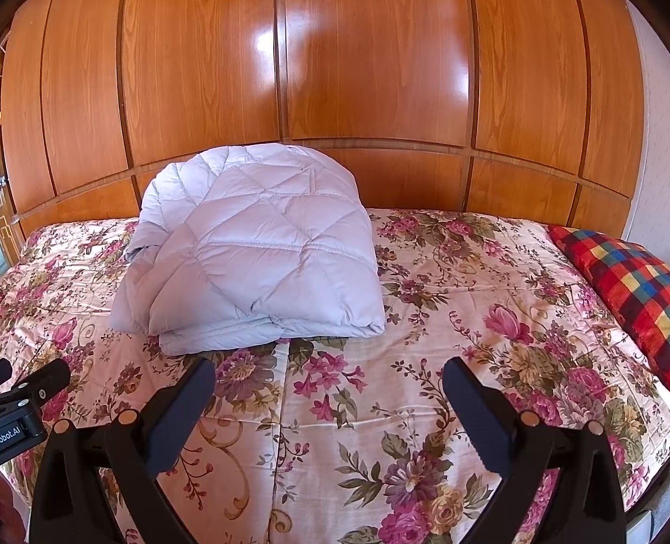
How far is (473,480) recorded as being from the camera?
0.443ft

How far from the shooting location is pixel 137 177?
529 mm

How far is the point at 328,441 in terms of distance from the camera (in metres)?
0.175

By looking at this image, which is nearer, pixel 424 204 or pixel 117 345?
pixel 117 345

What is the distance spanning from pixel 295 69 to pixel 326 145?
173 millimetres

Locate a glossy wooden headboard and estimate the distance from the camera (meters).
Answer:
[327, 95], 0.458 meters

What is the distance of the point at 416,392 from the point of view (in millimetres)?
208

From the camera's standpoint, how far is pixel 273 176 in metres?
0.320

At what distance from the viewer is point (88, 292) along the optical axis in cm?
33.8

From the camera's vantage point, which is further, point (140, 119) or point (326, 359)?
point (140, 119)

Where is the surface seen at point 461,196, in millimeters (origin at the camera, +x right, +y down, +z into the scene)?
(288, -173, 568)

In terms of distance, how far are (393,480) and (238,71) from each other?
64.8 centimetres

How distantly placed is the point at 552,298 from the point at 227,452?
43.3cm

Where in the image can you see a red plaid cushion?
(628, 288)

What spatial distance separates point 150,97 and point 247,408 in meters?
0.649

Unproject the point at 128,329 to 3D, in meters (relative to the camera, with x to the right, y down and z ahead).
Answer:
(-0.202, 0.055, 0.213)

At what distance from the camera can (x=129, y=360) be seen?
0.756 ft

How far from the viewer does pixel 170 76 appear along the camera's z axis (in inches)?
15.96
